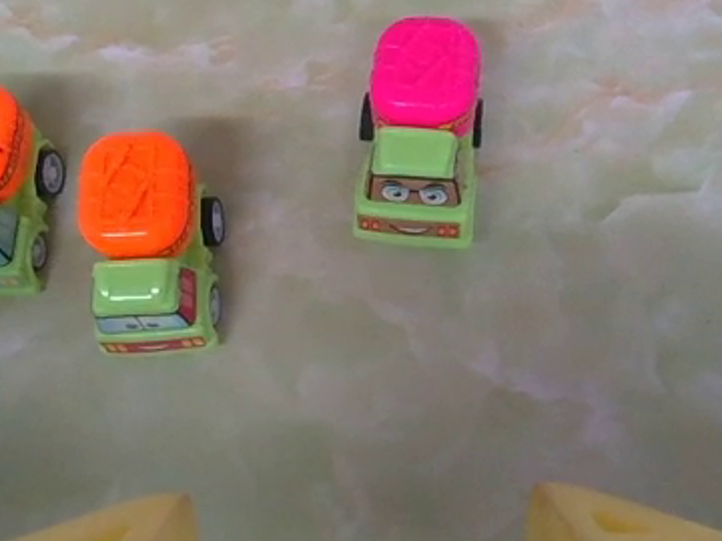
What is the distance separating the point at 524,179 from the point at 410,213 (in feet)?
0.123

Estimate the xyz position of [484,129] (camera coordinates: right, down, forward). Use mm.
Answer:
(33, -38, 209)

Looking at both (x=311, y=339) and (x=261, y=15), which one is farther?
(x=261, y=15)

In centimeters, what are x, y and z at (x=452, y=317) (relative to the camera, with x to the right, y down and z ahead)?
(2.3, 1.2, 19.7)

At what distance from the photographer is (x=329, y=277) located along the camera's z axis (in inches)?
7.97

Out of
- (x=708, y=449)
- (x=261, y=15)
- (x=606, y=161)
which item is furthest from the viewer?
(x=261, y=15)

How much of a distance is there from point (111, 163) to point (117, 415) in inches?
2.55

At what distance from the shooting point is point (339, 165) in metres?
0.211

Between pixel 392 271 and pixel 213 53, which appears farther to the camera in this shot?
pixel 213 53

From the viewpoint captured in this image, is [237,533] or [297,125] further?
[297,125]

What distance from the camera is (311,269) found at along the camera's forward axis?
20.3 centimetres

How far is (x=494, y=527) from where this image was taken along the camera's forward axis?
7.20 inches

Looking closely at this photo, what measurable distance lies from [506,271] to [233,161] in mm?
79

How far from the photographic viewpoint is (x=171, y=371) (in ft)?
0.654

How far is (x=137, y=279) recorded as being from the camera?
0.576 feet

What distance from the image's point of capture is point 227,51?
223mm

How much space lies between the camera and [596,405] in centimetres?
18.8

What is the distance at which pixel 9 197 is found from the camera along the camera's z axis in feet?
0.633

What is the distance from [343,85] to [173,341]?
8.5 cm

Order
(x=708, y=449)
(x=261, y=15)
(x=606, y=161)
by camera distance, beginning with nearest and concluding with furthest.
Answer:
(x=708, y=449) → (x=606, y=161) → (x=261, y=15)

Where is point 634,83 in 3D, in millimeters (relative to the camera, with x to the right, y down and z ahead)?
(74, -51, 209)

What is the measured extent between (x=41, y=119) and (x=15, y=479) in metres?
0.100

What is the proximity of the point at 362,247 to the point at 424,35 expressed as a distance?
0.056 metres
